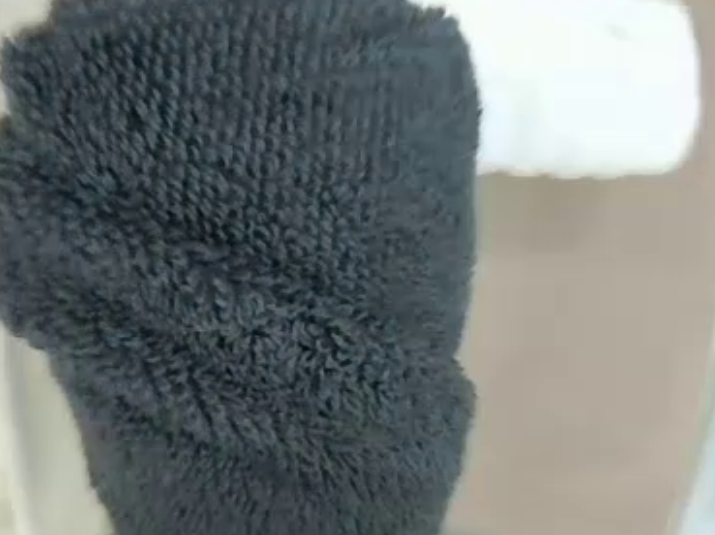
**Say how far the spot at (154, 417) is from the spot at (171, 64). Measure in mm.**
43

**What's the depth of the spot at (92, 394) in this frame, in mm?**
85

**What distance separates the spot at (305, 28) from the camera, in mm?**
77

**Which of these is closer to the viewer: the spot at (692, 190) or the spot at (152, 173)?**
spot at (152, 173)

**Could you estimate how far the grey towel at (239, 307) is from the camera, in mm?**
81

